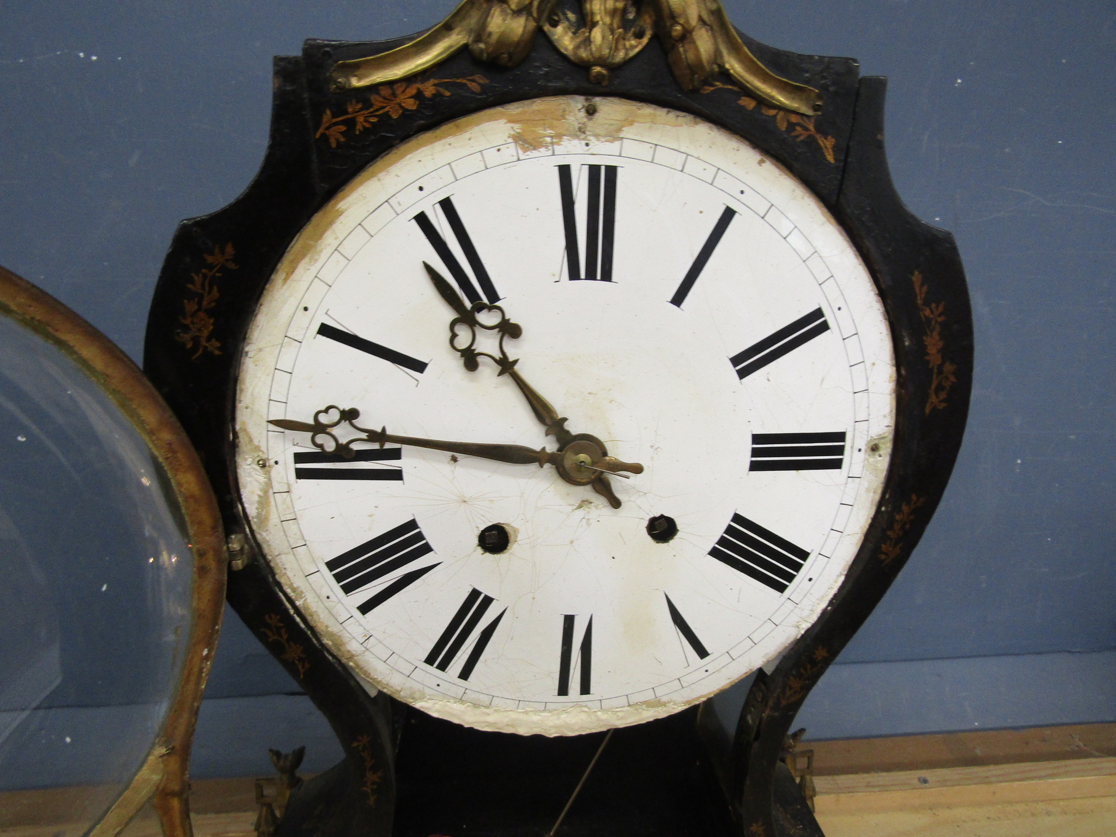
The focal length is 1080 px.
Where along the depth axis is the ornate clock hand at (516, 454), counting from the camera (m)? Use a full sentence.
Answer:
The distance between the lens and the ornate clock hand at (516, 454) is 0.392m.
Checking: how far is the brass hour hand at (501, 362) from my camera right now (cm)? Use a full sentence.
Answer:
From the viewpoint of this photo, the brass hour hand at (501, 362) is 38.4cm away.
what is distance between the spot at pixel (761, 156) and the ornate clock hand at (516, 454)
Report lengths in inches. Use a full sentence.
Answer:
The spot at pixel (761, 156) and the ornate clock hand at (516, 454) are 5.4in apart.
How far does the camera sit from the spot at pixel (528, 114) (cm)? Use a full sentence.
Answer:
From the lens, the spot at pixel (528, 114) is about 37.2cm away.
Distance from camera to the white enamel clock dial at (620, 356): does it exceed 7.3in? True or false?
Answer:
True
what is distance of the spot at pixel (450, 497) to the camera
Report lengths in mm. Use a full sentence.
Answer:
The spot at pixel (450, 497) is at a depth of 399mm.
